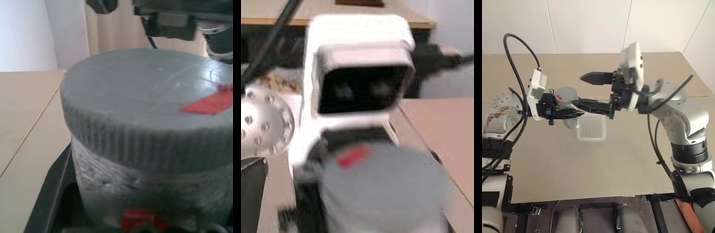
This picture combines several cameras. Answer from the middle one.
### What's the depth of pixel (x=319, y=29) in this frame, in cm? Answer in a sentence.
The depth of pixel (x=319, y=29) is 16.6 cm.

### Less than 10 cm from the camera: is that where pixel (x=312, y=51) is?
No

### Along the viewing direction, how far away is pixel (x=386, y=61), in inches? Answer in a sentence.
The camera sees pixel (x=386, y=61) at a depth of 6.3 in.

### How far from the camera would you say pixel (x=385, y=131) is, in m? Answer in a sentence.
The camera sees pixel (x=385, y=131) at a depth of 0.187 m.

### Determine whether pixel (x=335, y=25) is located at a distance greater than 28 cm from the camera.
No

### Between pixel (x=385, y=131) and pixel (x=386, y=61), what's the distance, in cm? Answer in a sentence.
Taking depth into account, pixel (x=385, y=131) and pixel (x=386, y=61) are 4.1 cm apart.

